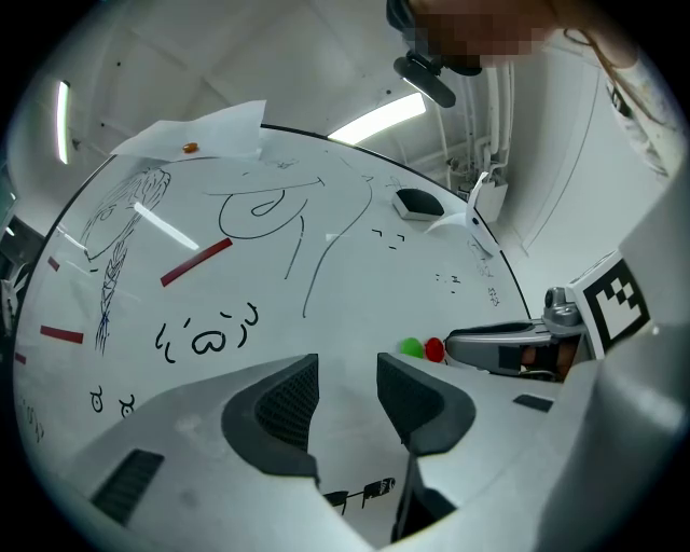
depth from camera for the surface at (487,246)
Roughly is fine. About 42 cm
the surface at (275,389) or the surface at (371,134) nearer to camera The surface at (275,389)
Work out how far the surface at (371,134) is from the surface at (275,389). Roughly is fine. About 168 cm
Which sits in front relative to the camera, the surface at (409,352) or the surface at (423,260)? The surface at (409,352)
